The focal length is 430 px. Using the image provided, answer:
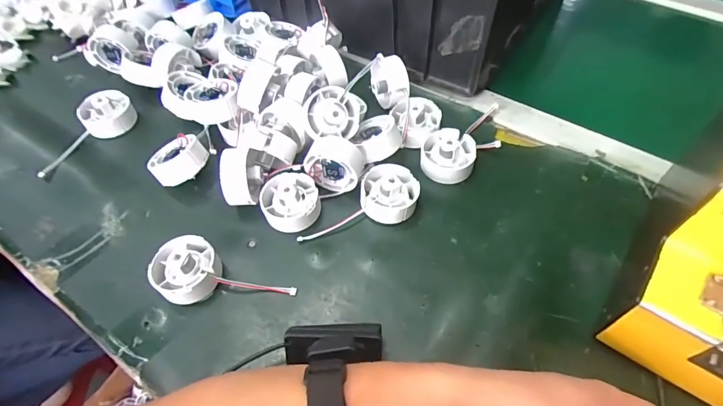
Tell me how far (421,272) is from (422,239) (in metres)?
0.036

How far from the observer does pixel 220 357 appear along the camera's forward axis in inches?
13.46

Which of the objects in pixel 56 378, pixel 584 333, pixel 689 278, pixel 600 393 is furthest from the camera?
pixel 56 378

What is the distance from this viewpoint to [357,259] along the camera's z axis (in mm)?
389

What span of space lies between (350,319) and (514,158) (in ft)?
0.772

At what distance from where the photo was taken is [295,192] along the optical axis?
15.85 inches

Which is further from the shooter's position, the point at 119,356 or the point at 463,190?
the point at 463,190

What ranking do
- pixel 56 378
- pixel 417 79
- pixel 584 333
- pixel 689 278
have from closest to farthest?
pixel 689 278 < pixel 584 333 < pixel 417 79 < pixel 56 378

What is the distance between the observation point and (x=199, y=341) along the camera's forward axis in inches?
13.93

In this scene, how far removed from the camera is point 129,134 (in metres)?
0.500

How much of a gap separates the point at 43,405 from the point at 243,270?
2.545 ft

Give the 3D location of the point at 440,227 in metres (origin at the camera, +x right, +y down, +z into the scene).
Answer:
(0.076, 0.024, 0.410)

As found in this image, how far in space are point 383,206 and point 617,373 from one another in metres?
0.227

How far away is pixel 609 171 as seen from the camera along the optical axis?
0.426 meters

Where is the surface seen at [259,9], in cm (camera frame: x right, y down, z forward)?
(-14.0, -26.4, 58.6)

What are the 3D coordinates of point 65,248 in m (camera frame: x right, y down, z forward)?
(-0.293, 0.045, 0.425)

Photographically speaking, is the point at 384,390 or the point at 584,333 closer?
the point at 384,390

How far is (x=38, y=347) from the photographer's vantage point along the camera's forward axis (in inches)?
26.50

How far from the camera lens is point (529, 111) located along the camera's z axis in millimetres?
480

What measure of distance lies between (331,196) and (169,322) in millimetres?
183

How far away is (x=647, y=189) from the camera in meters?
0.415

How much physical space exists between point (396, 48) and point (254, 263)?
29.3 centimetres

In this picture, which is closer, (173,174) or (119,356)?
(119,356)
